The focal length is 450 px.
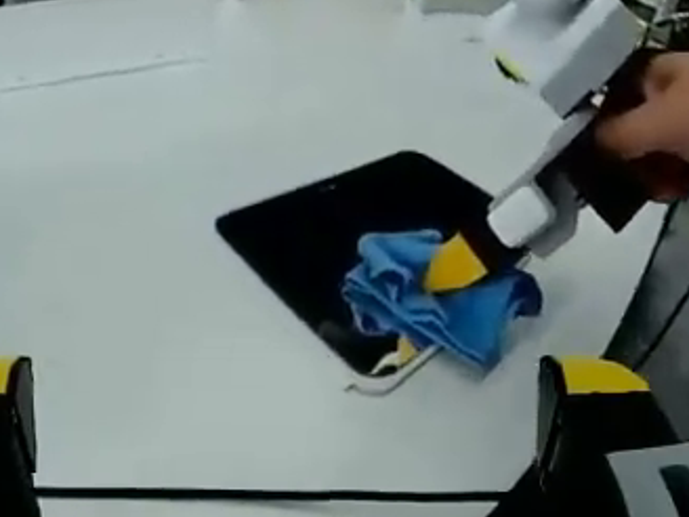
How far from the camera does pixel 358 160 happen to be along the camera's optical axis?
0.417 m

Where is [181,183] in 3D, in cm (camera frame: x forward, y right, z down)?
(34.1, -13.2, -5.9)

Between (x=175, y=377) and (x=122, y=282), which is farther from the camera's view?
(x=122, y=282)

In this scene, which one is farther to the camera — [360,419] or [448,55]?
[448,55]

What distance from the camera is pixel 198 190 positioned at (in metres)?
0.340

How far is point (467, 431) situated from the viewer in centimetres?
22.4

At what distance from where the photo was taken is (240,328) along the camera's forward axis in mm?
249

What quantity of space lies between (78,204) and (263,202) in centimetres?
14.6

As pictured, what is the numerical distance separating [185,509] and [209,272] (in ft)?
0.503

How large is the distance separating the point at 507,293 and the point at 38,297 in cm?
27.3

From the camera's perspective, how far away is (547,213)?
19.0cm

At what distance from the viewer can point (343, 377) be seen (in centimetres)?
23.8

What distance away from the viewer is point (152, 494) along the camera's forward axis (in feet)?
0.547

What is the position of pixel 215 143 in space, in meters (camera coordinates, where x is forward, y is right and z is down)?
(0.400, -0.122, -0.108)

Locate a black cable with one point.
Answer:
(223, 494)

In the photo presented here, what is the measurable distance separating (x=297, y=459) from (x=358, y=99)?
45.6 centimetres

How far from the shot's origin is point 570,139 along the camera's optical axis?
0.177 meters

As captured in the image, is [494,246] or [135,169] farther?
[135,169]
